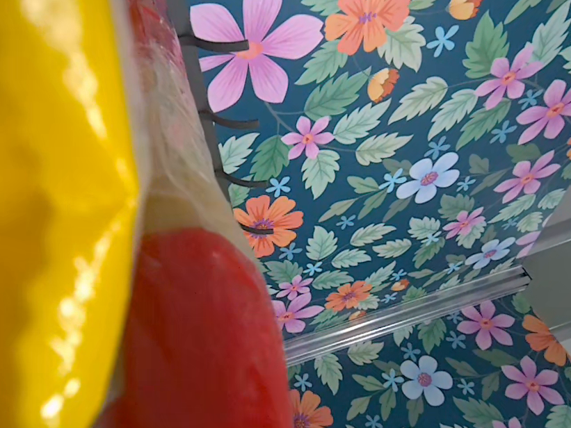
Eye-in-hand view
Which is further off, the spot at column 363, row 220 or the spot at column 205, row 87?
1) the spot at column 363, row 220
2) the spot at column 205, row 87

1

Which one is closer to the lens, the spot at column 232, row 145 or the spot at column 273, row 224, in this image?
1) the spot at column 232, row 145
2) the spot at column 273, row 224

1

Give me the range from the camera to the spot at column 563, row 118.
1) 39.1 centimeters
2) 198.7 centimeters
3) 67.2 centimeters
4) 115.6 centimeters

3

I want to know how far the spot at column 457, row 394 is from the camera.
1) 41.8 centimeters
2) 85.8 centimeters

2

